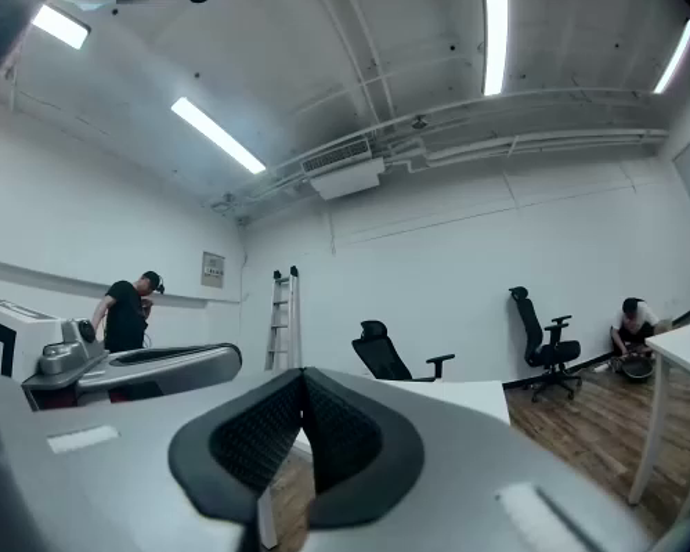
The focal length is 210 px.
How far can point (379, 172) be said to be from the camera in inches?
96.33

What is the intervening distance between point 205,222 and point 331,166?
2098 millimetres

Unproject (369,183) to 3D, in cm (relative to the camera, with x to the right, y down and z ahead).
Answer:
(35.8, -122.6, 265.7)

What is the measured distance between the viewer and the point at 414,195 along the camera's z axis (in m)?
2.718

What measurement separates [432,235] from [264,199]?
262.5 cm

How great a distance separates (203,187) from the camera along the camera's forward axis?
2541 mm

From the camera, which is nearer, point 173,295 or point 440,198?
point 173,295

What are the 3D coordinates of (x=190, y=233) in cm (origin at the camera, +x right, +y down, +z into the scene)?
(-219.1, -60.8, 242.5)

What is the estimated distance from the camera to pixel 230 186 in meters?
2.655

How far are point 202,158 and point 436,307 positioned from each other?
3.492m

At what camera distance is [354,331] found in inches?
104.30

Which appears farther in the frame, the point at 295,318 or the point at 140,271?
the point at 295,318

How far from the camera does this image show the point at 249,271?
3.333 m

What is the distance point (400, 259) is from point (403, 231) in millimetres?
369

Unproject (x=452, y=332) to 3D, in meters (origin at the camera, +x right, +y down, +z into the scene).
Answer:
(1.248, 0.648, 2.312)

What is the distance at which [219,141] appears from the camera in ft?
4.999

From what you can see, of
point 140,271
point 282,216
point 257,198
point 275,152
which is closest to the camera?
point 140,271

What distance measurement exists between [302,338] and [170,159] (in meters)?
3.044

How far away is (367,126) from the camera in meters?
2.277

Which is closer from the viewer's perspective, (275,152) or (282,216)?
(275,152)

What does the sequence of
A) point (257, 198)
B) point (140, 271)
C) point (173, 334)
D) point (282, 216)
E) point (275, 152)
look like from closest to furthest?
point (140, 271)
point (173, 334)
point (275, 152)
point (257, 198)
point (282, 216)

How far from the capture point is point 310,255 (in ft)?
9.967

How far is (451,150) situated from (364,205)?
133.7 cm
